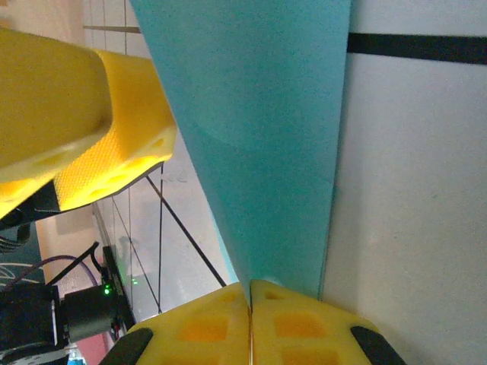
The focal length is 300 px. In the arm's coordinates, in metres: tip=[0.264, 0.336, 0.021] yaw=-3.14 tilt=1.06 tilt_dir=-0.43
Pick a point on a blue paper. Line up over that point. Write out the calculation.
Blue paper: pixel (251, 70)
Spot straight below the gripper: (278, 288)
Offset right in the picture ≈ 0.016 m, ignoring height (the point only appears left of the landing spot because of the viewpoint)
Offset up in the picture ≈ 0.063 m
Picture right, in the arm's axes = (cos(yaw), sin(yaw)) = (cos(-3.14), sin(-3.14)) = (-1.000, -0.002)
Picture up, in the arm's axes = (-sin(yaw), cos(yaw)) = (0.002, -1.000)
Move = offset right × picture right + offset up × picture up = 0.016 × (-1.000, -0.002) + 0.063 × (0.002, -1.000) = (-0.016, -0.063) m
Goal = tip + move = (0.264, 0.336) + (-0.016, -0.063) = (0.248, 0.273) m
Length of the move = √((-0.016)² + (-0.063)²) = 0.065 m
Already lined up (within 0.02 m)? 0.065 ≥ 0.02, so no
